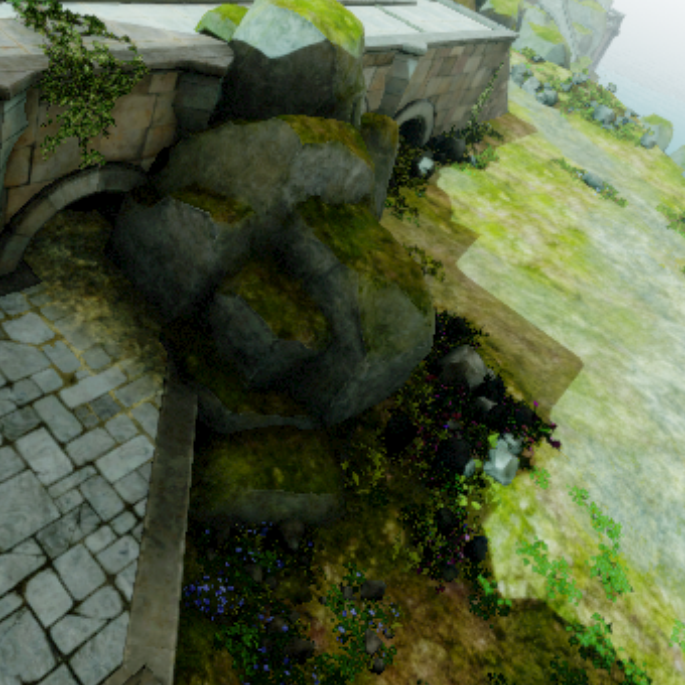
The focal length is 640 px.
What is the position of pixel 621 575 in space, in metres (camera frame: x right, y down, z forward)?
(5.60, 4.54, 14.78)

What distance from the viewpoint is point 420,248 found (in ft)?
67.3

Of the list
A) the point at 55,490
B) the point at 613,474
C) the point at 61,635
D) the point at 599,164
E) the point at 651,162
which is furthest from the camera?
the point at 651,162

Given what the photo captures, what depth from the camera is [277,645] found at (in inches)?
465

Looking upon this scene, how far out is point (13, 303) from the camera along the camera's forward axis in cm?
1323

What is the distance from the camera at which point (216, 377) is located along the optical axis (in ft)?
44.3

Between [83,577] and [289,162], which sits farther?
[289,162]

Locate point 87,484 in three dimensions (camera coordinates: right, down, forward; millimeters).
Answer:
(-4371, 2332, 11261)

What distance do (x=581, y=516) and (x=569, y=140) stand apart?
24808 mm

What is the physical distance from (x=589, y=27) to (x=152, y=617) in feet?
232

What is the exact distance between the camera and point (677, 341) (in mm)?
22042

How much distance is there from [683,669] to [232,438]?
969 centimetres

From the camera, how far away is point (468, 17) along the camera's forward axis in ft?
89.2

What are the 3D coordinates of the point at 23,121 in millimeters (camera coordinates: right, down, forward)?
(-5972, -4101, 11064)

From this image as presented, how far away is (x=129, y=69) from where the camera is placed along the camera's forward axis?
39.5ft

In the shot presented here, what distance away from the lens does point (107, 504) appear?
11175 mm

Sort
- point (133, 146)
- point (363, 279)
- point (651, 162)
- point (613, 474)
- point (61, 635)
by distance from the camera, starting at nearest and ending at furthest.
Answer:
point (61, 635)
point (363, 279)
point (133, 146)
point (613, 474)
point (651, 162)

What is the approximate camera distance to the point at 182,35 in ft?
47.7

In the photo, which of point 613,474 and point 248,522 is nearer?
point 248,522

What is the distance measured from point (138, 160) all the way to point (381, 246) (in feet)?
19.8

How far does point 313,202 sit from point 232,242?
191cm

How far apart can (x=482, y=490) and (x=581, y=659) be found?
127 inches

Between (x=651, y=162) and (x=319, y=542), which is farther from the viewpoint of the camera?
(x=651, y=162)
